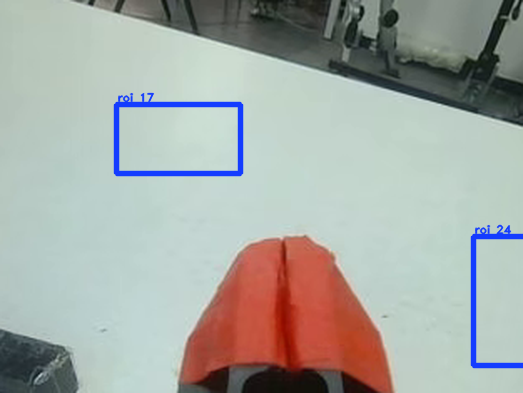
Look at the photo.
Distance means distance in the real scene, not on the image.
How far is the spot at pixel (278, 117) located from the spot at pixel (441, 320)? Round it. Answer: Straight line: 28 cm.
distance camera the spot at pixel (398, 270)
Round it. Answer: Its depth is about 32 cm.
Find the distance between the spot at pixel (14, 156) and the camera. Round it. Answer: Close to 37 cm.
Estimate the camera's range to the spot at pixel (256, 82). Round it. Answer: Somewhere near 59 cm.
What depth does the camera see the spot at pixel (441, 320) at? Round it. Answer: It's roughly 28 cm from the lens.
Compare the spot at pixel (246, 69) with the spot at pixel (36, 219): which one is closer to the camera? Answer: The spot at pixel (36, 219) is the nearer one.
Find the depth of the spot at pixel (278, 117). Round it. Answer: Approximately 51 cm.
